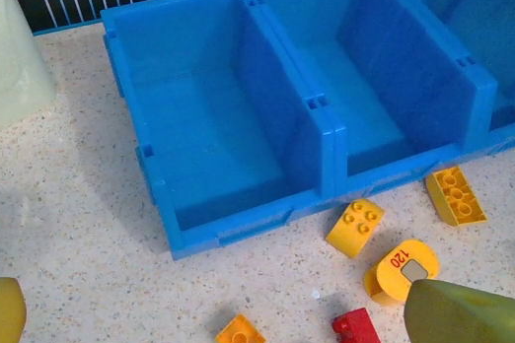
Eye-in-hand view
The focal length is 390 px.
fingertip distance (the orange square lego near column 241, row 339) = 25.8 cm
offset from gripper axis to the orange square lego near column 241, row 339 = 2.5 cm to the right, 20.8 cm down
